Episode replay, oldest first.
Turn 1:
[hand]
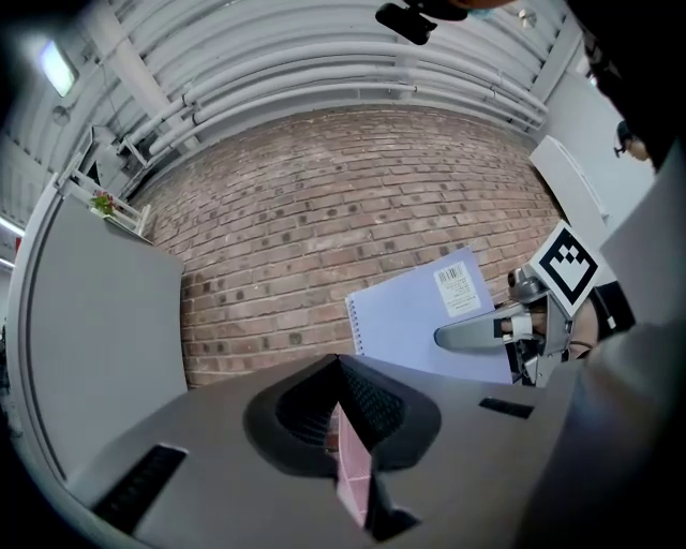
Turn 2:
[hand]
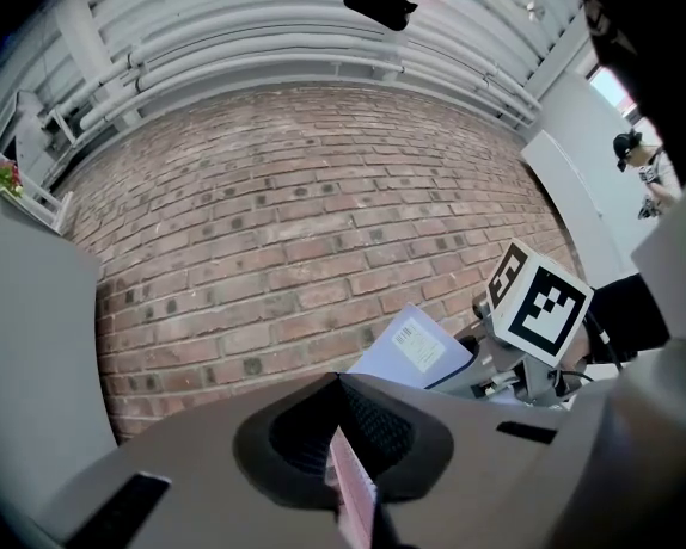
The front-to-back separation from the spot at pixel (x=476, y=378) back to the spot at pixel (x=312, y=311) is 0.274 meters.
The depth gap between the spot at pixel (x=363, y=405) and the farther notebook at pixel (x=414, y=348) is 0.097 meters.
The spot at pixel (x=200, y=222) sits 0.414 meters from the camera.
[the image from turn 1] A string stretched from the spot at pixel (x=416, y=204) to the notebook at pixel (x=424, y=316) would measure 0.554 meters.
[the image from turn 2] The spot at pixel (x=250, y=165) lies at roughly 0.496 meters from the camera.
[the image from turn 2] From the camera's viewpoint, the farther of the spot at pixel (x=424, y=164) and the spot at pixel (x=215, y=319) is the spot at pixel (x=424, y=164).
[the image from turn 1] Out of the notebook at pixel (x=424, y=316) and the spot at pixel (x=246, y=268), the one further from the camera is the spot at pixel (x=246, y=268).
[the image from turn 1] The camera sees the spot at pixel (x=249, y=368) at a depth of 0.452 meters.
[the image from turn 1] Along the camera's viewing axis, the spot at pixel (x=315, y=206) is 0.596 meters out.
